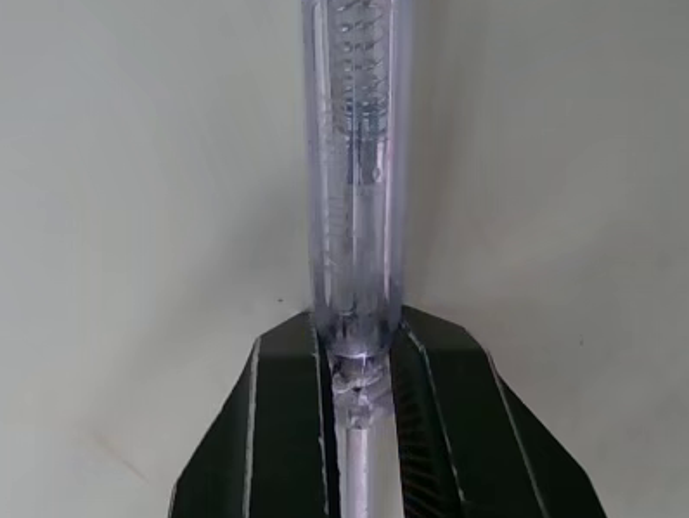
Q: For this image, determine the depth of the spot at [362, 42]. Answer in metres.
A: 0.077 m
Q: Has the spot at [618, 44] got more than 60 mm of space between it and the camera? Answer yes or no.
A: Yes
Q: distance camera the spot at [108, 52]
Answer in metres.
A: 0.082 m
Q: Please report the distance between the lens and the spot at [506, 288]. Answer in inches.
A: 3.8 in
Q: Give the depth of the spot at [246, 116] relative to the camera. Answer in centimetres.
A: 8.5 cm
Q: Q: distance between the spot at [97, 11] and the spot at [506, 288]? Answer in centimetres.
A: 6.4 cm
